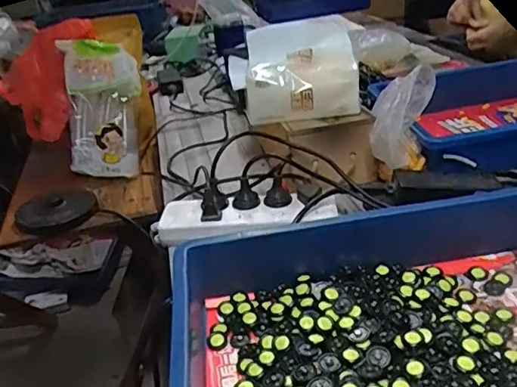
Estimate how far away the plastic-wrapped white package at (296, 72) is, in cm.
72.7
